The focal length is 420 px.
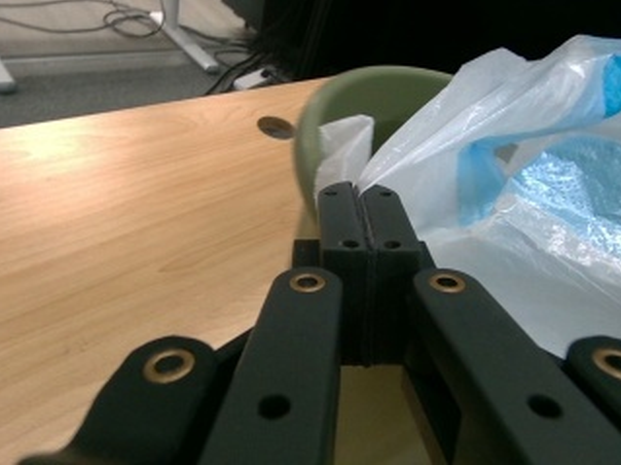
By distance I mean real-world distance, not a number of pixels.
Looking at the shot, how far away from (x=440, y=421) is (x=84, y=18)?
221.9 cm

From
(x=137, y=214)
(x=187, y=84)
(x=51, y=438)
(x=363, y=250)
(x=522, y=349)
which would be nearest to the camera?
(x=522, y=349)

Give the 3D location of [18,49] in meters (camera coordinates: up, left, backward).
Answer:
(0.657, 1.046, -1.551)

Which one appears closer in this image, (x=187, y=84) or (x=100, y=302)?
(x=100, y=302)

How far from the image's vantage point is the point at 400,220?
0.321 feet

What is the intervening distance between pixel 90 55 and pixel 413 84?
1.777 m

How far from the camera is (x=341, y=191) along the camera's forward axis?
0.119 meters

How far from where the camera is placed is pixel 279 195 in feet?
1.440

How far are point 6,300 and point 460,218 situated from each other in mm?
297

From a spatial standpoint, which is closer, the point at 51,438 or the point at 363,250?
the point at 363,250

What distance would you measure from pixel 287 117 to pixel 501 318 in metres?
0.515

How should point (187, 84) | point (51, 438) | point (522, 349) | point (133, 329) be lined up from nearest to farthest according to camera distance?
1. point (522, 349)
2. point (51, 438)
3. point (133, 329)
4. point (187, 84)

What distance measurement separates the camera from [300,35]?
171.2 centimetres

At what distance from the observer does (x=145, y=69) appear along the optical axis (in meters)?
1.701

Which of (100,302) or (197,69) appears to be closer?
(100,302)

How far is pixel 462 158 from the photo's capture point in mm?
141

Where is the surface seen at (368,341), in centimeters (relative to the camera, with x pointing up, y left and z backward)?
(-2.4, -1.3, -9.2)

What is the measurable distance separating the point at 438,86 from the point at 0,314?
314mm

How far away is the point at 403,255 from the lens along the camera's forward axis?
86 millimetres

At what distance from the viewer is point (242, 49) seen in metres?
2.023

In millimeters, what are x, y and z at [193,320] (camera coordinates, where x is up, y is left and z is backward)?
(-65, 86, -316)

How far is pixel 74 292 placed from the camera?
30.5 centimetres

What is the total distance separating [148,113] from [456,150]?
0.415m
